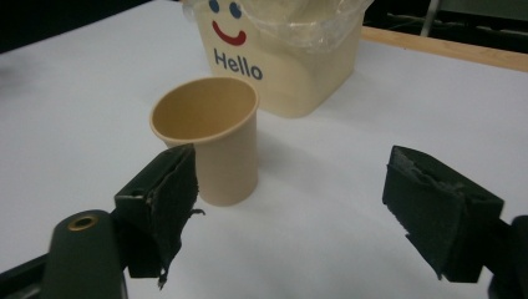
From the image, the width of the cup at (204, 115) is estimated at 5.9 cm.
Along its longest axis, the cup at (204, 115) measures 9.4 cm.
The cup at (204, 115) appears at a camera distance of 22.0 cm.
